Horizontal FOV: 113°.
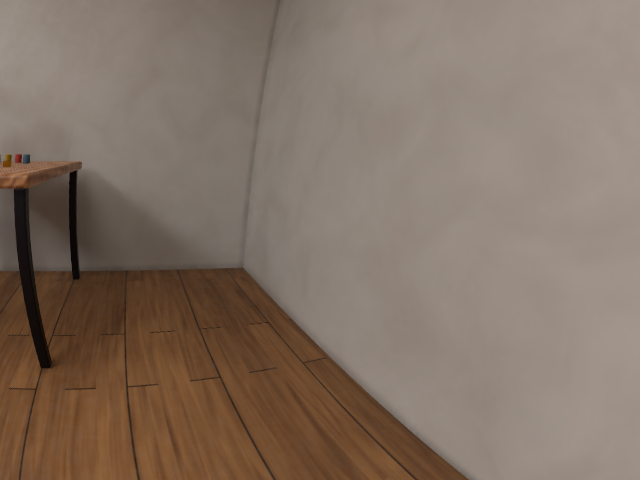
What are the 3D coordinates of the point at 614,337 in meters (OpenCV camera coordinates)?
(0.671, 0.222, 0.499)

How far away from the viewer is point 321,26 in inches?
61.44

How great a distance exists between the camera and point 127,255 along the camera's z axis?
2.053 meters

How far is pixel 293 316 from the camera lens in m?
1.816

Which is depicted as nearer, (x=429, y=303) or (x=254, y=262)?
(x=429, y=303)

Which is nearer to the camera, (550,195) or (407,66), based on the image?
(550,195)

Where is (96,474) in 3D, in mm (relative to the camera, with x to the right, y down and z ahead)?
(-640, 671, 597)

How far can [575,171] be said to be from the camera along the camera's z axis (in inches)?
23.44

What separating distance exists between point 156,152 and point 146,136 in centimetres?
13.6

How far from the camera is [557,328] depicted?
0.632 m

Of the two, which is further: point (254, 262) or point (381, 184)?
point (254, 262)

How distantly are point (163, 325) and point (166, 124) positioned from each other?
1.346m

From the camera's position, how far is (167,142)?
6.589ft

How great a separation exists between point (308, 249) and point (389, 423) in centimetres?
93.5

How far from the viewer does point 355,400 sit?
46.98 inches

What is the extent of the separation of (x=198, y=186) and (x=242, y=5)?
143.6cm

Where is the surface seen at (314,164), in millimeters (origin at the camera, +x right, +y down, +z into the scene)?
(-28, -384, 1619)

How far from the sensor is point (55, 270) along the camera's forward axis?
1.773 meters

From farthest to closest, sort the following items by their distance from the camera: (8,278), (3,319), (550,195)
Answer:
(8,278) > (3,319) > (550,195)

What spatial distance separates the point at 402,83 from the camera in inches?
42.64

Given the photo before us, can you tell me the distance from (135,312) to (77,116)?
4.444 ft

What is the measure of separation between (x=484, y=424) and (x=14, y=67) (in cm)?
308.8

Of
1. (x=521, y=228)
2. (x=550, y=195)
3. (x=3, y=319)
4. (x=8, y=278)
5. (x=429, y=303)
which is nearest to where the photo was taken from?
(x=550, y=195)
